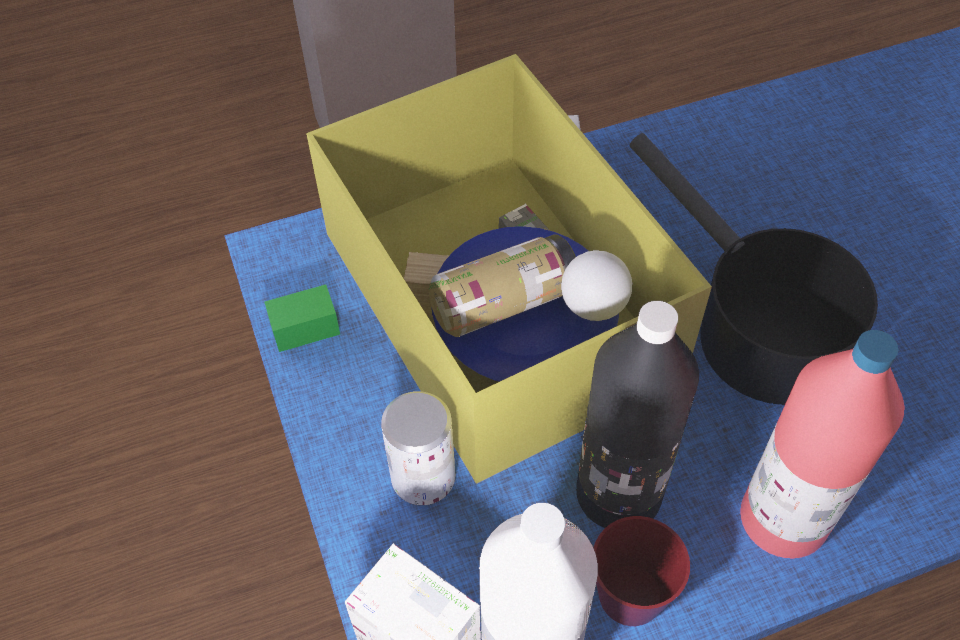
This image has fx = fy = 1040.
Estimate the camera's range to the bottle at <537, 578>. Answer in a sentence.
Looking through the camera, the bottle at <537, 578> is about 73.4cm away.
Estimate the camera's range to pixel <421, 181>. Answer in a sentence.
Looking through the camera, pixel <421, 181> is about 127.3cm away.
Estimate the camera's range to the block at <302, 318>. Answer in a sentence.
Looking through the camera, the block at <302, 318> is about 114.4cm away.
